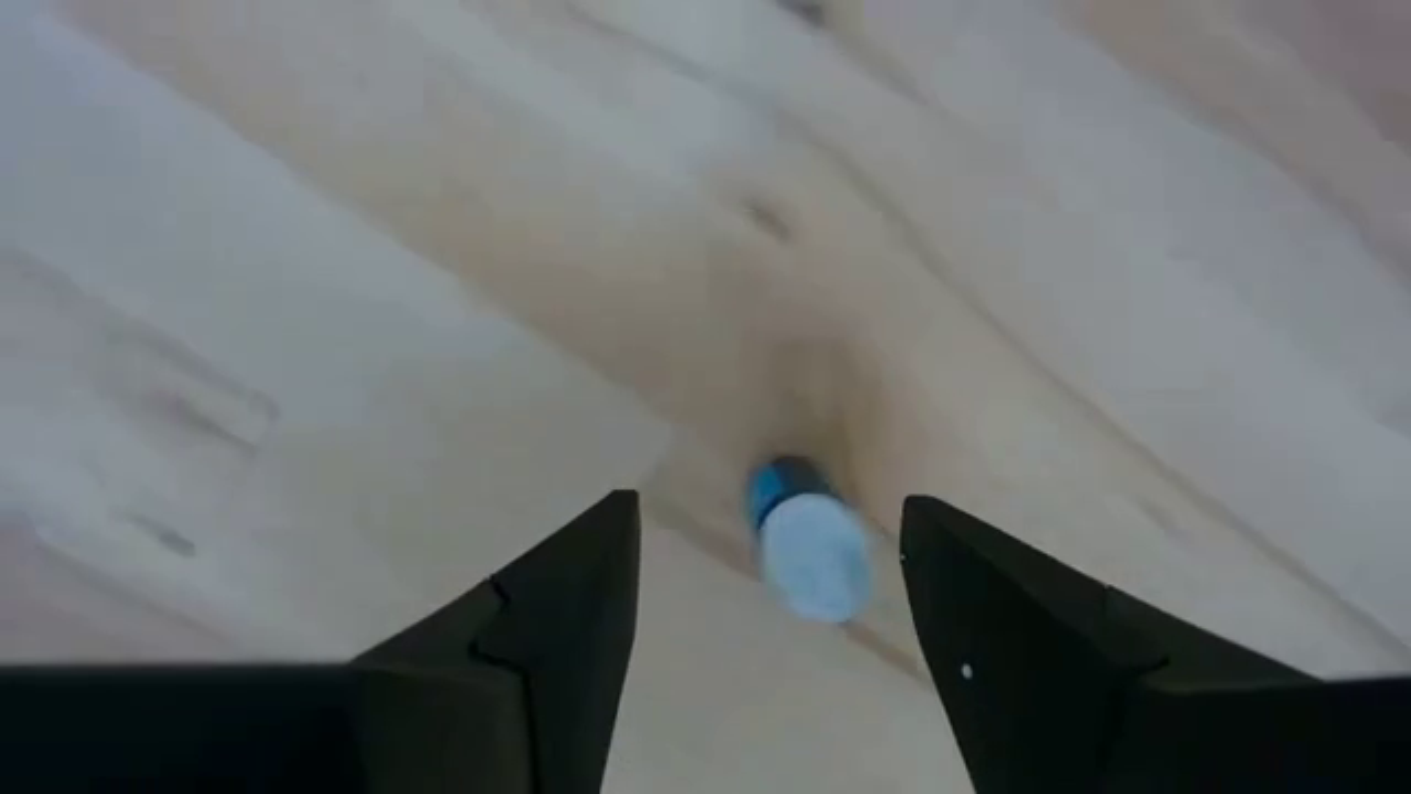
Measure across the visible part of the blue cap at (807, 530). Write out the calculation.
True size ≈ 3.3 cm
Edges: (788, 458), (832, 622)
Apparent size = √((832 - 788)² + (622 - 458)²) = 170 px
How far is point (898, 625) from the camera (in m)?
0.152
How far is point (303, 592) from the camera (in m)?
0.145
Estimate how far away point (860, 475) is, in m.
0.145
